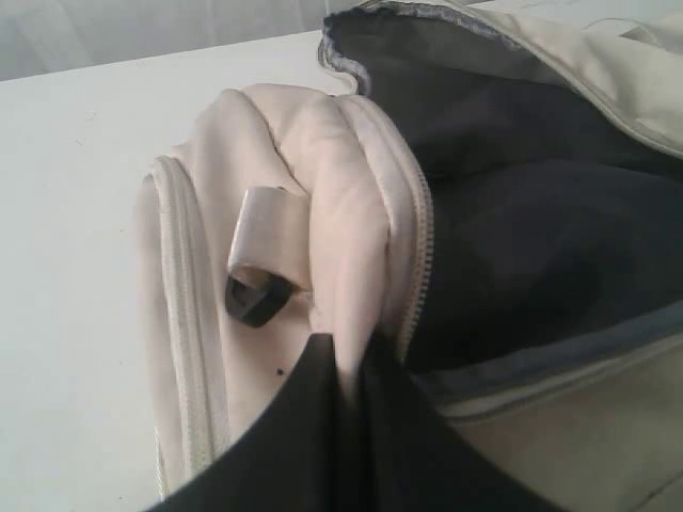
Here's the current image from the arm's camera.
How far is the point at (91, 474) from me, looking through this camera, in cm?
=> 30 cm
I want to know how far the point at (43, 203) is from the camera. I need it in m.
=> 0.47 m
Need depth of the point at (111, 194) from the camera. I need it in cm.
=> 47 cm
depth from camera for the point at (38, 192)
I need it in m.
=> 0.48 m
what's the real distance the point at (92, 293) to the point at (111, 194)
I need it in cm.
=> 11 cm
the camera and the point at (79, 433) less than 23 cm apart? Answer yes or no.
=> No
